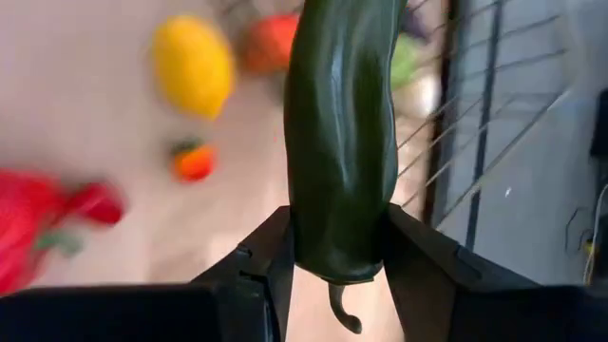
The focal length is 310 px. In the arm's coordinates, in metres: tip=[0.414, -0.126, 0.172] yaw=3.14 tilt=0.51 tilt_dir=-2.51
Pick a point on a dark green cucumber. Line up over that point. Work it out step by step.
Dark green cucumber: at (342, 124)
Going straight down, the gripper lands at: (333, 223)
Offset right in the picture ~ -0.006 m, after correcting for the viewing angle (in raw pixels, the point is right of the landing spot)
Offset up in the picture ~ 0.033 m
Picture right, in the arm's axes = (cos(yaw), sin(yaw)) = (cos(3.14), sin(3.14)) = (-1.000, 0.002)
Picture up, in the arm's axes = (-sin(yaw), cos(yaw)) = (-0.002, -1.000)
Move = offset right * picture right + offset up * picture up = -0.006 * (-1.000, 0.002) + 0.033 * (-0.002, -1.000) = (0.006, -0.033) m
Goal = tip + move = (0.414, -0.126) + (0.006, -0.033) = (0.420, -0.159) m
Length of the move = sqrt(0.006**2 + (-0.033)**2) = 0.034 m
Lined up already (within 0.02 m)? 0.034 >= 0.02, so no
